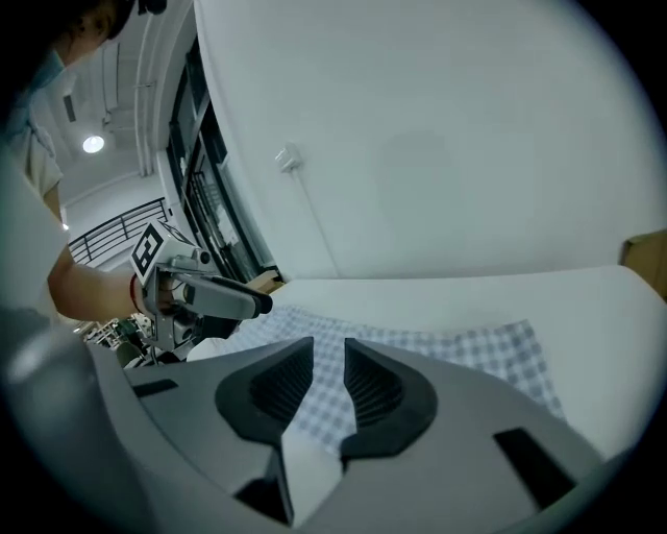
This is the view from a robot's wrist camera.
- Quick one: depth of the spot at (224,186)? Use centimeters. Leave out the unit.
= 144.3
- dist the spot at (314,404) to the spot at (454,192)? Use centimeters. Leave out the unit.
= 51.0
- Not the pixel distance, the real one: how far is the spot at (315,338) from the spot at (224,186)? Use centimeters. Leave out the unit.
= 188.3
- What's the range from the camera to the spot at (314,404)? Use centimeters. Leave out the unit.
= 17.2
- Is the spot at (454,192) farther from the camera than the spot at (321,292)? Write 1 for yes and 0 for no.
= 0
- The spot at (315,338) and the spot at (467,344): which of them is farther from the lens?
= spot at (315,338)
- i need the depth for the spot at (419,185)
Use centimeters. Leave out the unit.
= 35.1
